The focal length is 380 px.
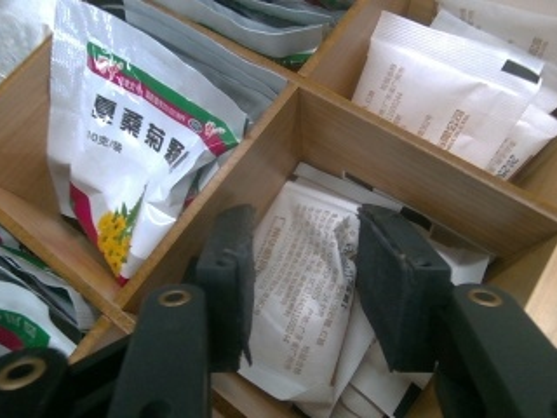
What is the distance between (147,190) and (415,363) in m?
0.078

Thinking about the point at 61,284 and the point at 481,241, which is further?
the point at 481,241

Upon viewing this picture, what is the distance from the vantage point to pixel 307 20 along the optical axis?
0.332ft

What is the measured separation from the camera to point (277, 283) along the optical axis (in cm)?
11.0

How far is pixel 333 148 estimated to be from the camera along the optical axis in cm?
10.8

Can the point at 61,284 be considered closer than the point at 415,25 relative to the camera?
Yes

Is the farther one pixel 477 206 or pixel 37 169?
pixel 37 169

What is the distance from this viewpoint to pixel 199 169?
0.303ft

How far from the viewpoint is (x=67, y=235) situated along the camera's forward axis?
0.119m

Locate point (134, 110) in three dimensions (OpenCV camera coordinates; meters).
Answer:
(-0.042, -0.029, 0.109)

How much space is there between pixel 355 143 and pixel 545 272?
51mm

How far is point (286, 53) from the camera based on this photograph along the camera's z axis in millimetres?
99

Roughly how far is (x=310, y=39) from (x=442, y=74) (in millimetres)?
43

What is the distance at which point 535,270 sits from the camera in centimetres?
8.0

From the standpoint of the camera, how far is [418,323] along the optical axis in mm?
68

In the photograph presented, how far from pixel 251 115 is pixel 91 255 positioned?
2.54 inches

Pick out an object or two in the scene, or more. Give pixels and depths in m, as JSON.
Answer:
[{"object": "white sachet", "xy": [307, 291], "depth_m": 0.107}, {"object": "wooden divider", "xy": [425, 164], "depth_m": 0.090}]

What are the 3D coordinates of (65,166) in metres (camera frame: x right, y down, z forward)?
(-0.071, -0.014, 0.124)
